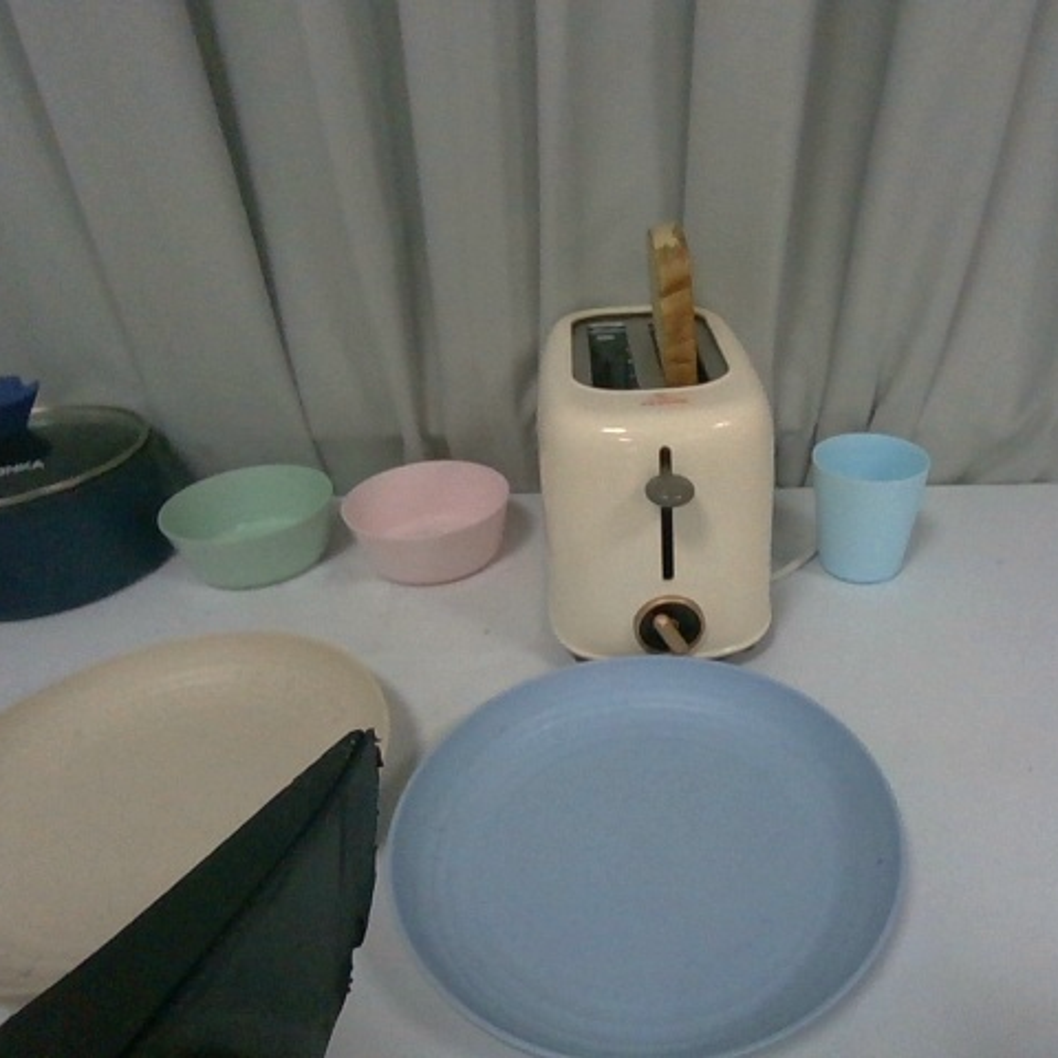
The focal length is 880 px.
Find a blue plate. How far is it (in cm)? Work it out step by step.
Pixel: (644, 858)
Endpoints: (391, 857), (900, 857)
Size in the image = 900 - 391 = 509 px
Real size ~ 22.6 cm
Distance = focal length * real size / size in the image = 880 * 22.6 / 509 = 39.1 cm
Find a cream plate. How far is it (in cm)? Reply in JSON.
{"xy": [71, 805], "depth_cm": 44.0}
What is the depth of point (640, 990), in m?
0.350
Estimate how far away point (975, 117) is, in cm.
54.8
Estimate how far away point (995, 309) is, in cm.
63.5
